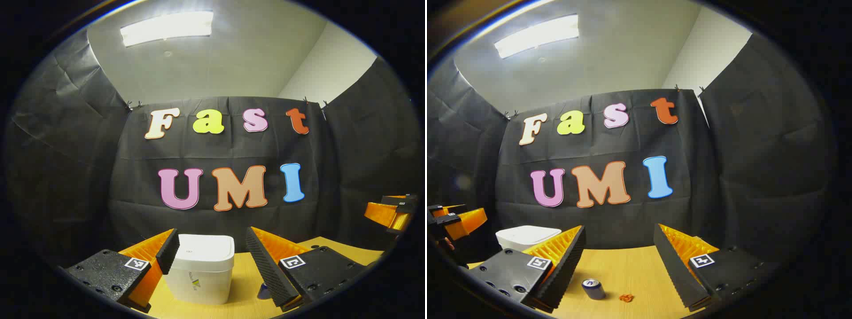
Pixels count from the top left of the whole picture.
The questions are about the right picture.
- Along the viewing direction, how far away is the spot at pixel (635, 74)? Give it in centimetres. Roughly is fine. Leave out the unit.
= 204
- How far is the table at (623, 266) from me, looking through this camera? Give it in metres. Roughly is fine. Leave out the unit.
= 0.52
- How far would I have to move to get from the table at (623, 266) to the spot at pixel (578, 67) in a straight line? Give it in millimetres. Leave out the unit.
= 2482
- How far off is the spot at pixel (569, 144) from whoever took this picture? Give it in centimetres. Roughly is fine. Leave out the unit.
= 100
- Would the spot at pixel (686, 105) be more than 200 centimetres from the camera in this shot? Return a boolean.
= false
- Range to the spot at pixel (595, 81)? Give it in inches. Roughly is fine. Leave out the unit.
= 77
